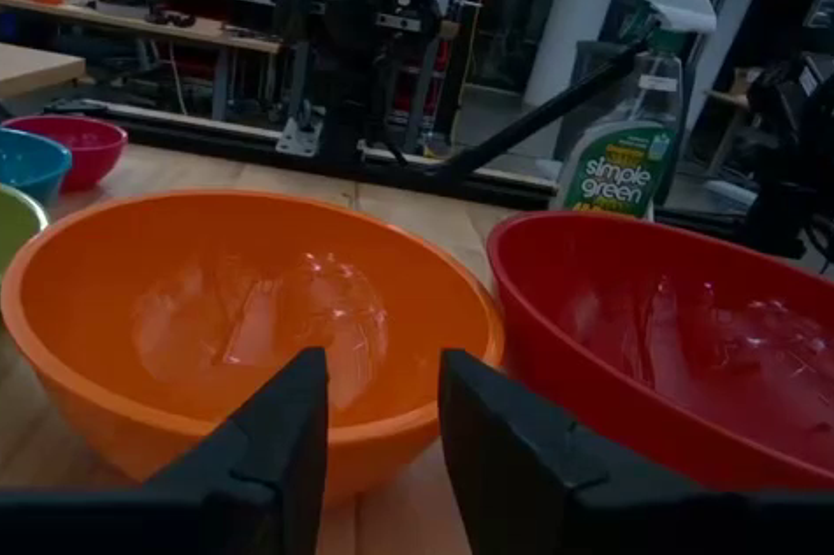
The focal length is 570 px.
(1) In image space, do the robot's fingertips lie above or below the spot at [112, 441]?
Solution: above
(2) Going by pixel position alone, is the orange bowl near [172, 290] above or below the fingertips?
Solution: above
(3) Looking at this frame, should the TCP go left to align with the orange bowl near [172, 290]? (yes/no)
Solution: yes
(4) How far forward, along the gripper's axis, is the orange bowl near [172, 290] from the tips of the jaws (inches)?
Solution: 8.5
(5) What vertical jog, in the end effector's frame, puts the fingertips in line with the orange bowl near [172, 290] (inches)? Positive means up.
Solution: -2.6
